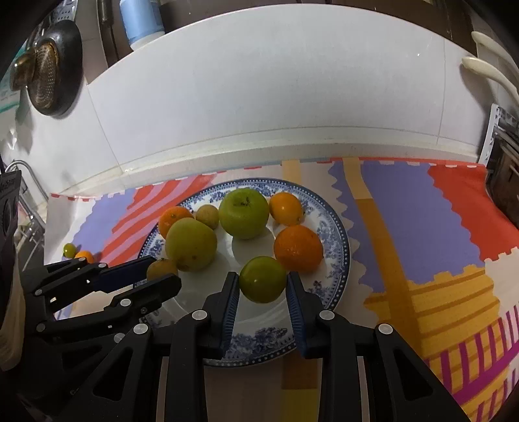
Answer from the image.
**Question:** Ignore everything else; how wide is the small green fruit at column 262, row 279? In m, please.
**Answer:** Approx. 0.028 m

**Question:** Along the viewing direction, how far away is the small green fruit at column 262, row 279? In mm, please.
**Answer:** Approx. 111 mm

